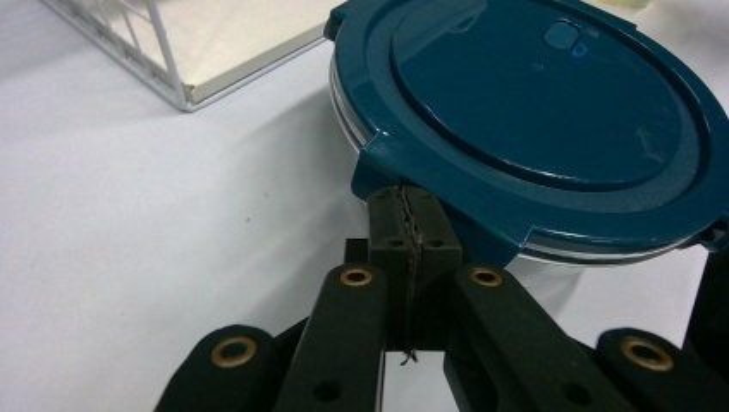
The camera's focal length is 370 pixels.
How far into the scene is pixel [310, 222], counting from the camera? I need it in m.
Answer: 0.167 metres
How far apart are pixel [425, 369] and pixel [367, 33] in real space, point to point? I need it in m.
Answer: 0.129 metres
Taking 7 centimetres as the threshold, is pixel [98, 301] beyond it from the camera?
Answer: yes
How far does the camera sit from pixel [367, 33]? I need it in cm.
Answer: 14.4 centimetres
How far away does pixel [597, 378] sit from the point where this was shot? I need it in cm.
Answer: 4.9 centimetres
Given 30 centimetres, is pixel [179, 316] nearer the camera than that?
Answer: yes
